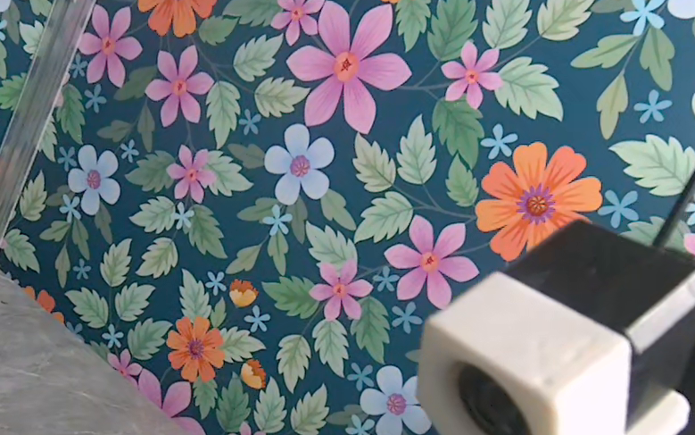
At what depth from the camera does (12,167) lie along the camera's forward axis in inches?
32.37

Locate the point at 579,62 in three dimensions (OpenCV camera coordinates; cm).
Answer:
(22.3, -13.6, 68.6)

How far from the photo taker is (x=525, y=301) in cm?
12.0

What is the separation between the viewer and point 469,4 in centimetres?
71.0

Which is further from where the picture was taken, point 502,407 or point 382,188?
point 382,188

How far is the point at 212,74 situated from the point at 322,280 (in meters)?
0.280

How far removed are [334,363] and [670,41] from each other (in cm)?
45.9

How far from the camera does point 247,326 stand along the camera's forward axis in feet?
2.530

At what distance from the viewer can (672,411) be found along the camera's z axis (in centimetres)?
13.3

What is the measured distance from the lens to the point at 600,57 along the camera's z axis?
68.1 centimetres

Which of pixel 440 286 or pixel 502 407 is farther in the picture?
pixel 440 286

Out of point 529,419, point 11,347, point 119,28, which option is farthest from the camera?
point 119,28

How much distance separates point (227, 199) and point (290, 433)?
29.9 centimetres

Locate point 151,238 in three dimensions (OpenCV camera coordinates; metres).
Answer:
(-0.276, 0.027, 0.801)

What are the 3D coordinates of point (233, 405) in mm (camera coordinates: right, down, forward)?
(-159, 240, 774)

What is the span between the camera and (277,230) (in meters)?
0.762

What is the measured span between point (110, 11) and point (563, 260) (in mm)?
818

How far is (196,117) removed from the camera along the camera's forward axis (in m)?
0.786

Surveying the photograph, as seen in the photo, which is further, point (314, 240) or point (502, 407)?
point (314, 240)

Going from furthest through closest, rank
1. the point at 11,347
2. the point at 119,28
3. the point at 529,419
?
the point at 119,28, the point at 11,347, the point at 529,419

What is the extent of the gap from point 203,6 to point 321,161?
237mm

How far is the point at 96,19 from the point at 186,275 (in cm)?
34.5

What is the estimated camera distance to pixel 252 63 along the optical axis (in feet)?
2.520
